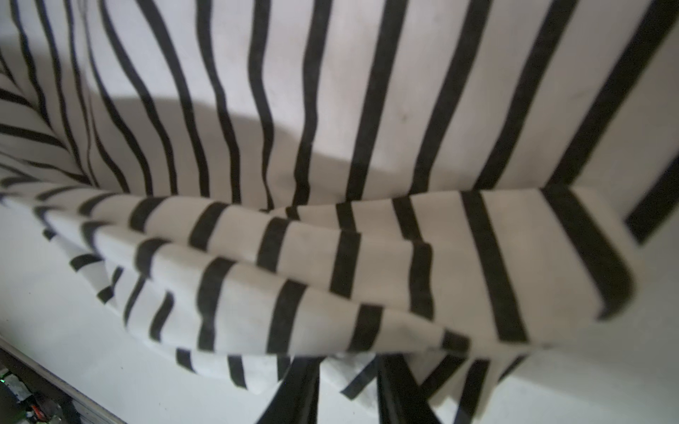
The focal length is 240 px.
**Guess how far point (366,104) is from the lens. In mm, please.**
71 mm.

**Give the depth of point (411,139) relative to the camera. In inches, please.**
2.8 in.

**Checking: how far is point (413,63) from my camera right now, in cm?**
6.4 cm.

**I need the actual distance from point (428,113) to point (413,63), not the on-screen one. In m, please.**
0.013 m.

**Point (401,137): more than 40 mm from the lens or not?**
Yep.

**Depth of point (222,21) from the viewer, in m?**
0.070 m.

